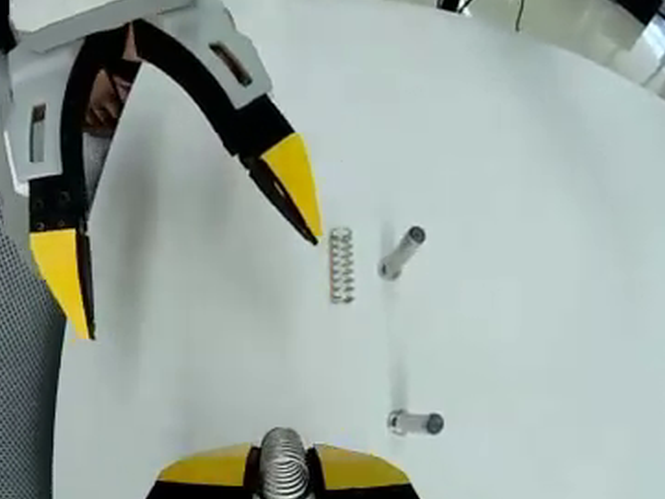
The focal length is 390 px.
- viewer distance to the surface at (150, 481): 19 cm
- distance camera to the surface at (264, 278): 26 cm
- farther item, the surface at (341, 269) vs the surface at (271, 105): the surface at (341, 269)
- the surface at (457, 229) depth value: 31 cm
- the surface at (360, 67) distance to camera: 38 cm
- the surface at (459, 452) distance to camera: 23 cm
